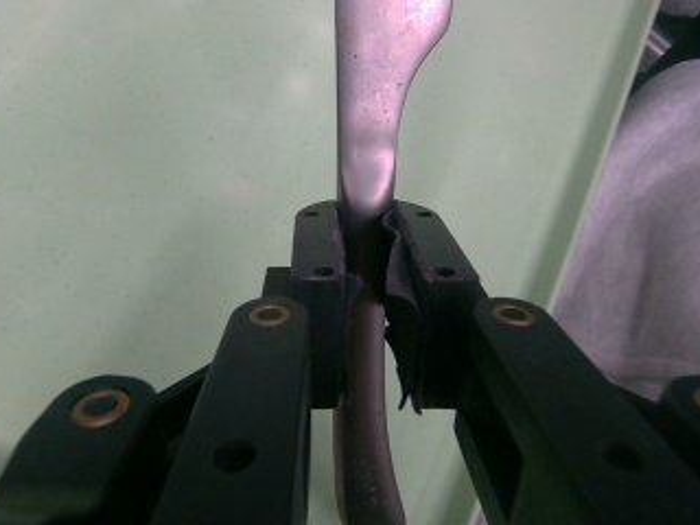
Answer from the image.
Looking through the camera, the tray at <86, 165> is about 14.4 cm away.
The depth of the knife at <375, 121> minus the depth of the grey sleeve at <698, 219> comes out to -13.0 cm.
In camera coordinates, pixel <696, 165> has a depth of 25.8 cm.
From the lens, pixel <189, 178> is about 15.4 cm away.
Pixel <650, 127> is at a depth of 26.2 cm.
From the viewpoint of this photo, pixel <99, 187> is 14.5 cm away.
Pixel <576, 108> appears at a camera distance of 21.8 cm.
